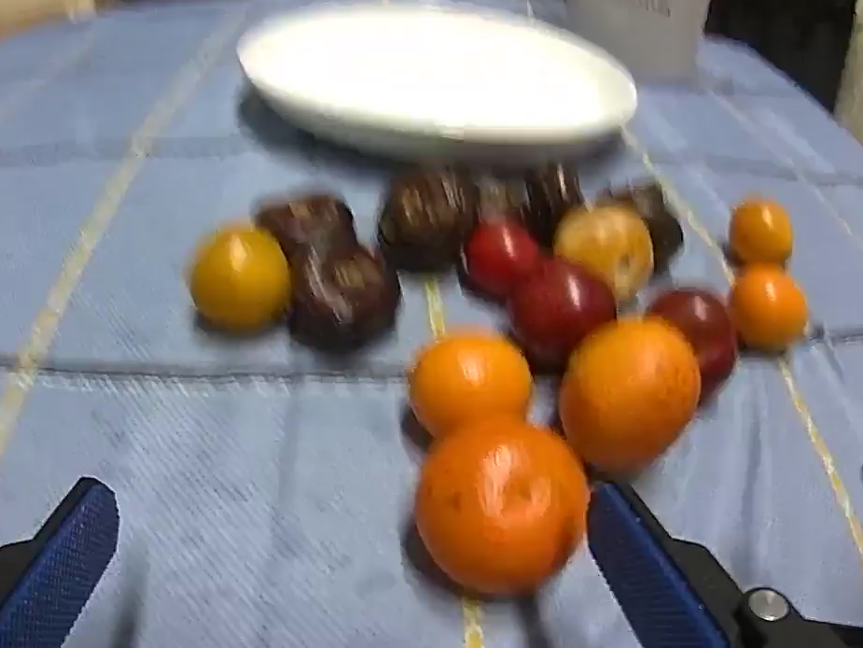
### From the camera's view, the yellow fruit at (237,276) is not on which side of the smooth orange at (501,491): left or right?
right

### In standard image coordinates, where y grows downward, which of the yellow fruit at (237,276) or the smooth orange at (501,491) has the smaller y value?
the yellow fruit

### If the smooth orange at (501,491) were moved halfway toward the yellow fruit at (237,276), would it then be right of the yellow fruit at (237,276) in the camera's view?
yes

